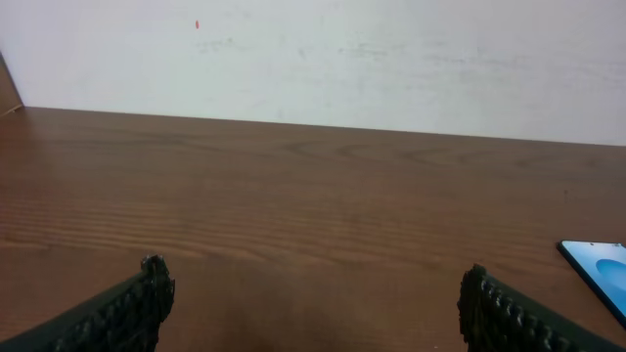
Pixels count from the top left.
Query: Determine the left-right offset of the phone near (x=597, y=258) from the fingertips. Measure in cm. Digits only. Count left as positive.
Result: -30.8
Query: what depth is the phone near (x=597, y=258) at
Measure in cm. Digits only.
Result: 34.3
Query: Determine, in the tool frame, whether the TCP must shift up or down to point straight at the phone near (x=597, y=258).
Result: down
